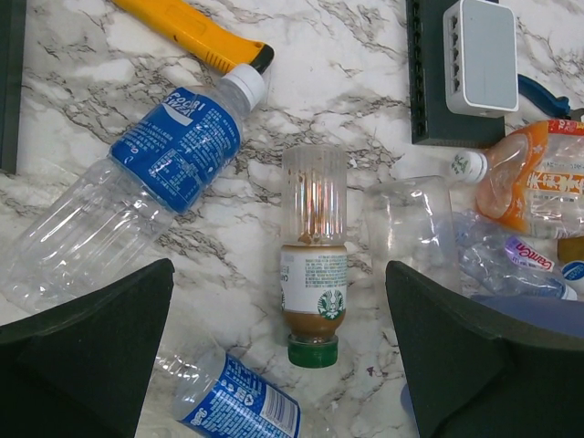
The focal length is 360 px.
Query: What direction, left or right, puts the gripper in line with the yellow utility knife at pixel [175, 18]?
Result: Left.
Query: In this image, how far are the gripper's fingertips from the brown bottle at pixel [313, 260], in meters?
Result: Approx. 0.118m.
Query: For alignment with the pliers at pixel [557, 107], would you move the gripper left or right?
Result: Right.
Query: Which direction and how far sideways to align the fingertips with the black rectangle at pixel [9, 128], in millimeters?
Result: Left: 181mm.
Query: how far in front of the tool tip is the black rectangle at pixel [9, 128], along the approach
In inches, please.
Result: Approx. 4.6in.
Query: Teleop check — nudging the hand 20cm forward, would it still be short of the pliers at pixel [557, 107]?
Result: Yes.
